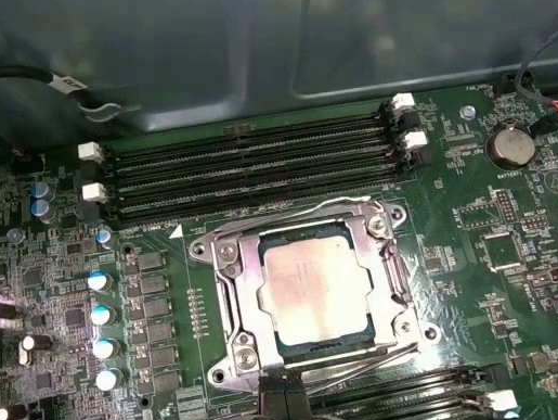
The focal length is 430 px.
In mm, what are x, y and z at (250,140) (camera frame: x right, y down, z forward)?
(-14, -33, 209)

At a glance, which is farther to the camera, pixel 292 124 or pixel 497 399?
pixel 292 124

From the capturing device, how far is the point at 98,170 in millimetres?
186

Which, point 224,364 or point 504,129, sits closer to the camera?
point 224,364

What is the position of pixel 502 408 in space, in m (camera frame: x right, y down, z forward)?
(0.086, 0.077, 0.166)

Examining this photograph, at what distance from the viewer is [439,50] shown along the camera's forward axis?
0.204 meters

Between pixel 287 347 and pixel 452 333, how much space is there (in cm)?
7.4

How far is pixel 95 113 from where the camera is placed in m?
0.188

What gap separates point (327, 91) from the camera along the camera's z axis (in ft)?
0.708

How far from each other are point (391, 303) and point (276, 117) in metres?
0.105

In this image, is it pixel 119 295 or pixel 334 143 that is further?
pixel 334 143

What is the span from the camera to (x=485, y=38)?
0.202m

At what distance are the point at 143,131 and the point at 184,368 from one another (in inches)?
4.51

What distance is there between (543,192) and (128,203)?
0.201 metres

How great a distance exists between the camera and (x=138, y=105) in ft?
0.643

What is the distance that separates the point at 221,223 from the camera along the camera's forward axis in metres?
0.199

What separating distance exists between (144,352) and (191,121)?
11.1cm

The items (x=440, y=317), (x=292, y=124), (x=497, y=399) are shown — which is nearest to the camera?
(x=497, y=399)

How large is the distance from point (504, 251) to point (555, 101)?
74 mm

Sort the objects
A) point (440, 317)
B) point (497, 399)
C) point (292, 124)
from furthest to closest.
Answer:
point (292, 124) > point (440, 317) > point (497, 399)

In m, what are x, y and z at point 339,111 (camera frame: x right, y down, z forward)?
(0.031, -0.050, 0.223)

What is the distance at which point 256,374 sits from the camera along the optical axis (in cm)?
17.7

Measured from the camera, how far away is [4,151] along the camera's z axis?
0.632 feet
